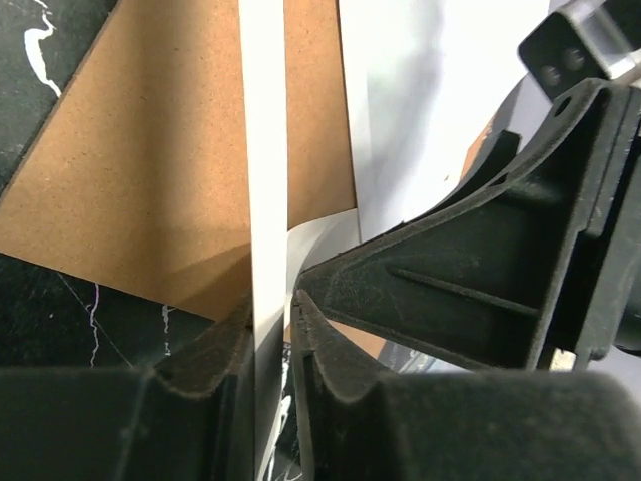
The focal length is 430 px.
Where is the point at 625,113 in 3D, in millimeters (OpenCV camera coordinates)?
(93, -39, 141)

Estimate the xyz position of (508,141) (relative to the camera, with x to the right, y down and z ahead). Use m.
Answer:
(0.084, -0.044, 0.202)

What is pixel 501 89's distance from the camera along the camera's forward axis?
355 millimetres

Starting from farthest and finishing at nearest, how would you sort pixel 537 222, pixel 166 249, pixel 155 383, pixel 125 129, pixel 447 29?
pixel 447 29, pixel 537 222, pixel 166 249, pixel 125 129, pixel 155 383

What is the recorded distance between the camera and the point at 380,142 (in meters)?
0.218

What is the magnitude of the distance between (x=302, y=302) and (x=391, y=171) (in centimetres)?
13.4

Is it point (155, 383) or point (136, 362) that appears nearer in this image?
point (155, 383)

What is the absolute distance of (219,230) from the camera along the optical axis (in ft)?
0.479

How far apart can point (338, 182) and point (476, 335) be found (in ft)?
0.290

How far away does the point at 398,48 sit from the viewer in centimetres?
20.0

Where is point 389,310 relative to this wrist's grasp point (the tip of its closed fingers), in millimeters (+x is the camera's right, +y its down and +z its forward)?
(39, 5, 5)

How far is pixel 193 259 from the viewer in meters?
0.140

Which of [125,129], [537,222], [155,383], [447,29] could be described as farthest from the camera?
[447,29]

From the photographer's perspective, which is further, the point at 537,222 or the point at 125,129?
the point at 537,222

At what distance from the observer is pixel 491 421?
3.2 centimetres

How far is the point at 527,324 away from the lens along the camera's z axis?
0.142m

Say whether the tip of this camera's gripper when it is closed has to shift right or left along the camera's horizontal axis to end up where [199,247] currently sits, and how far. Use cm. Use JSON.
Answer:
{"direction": "left", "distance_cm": 2.5}

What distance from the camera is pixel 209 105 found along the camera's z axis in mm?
124

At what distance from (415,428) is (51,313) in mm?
106

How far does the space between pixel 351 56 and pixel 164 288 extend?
114mm

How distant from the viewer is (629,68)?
0.566 ft

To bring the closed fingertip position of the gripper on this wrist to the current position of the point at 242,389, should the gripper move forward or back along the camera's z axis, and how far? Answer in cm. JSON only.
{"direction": "back", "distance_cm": 6.0}

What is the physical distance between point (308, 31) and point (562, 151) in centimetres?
9.3

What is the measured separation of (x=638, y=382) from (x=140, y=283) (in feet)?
1.886

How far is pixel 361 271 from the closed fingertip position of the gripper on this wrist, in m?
0.031

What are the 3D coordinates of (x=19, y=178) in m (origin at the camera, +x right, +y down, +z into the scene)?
(-0.065, -0.013, 0.088)

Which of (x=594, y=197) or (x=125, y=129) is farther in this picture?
(x=594, y=197)
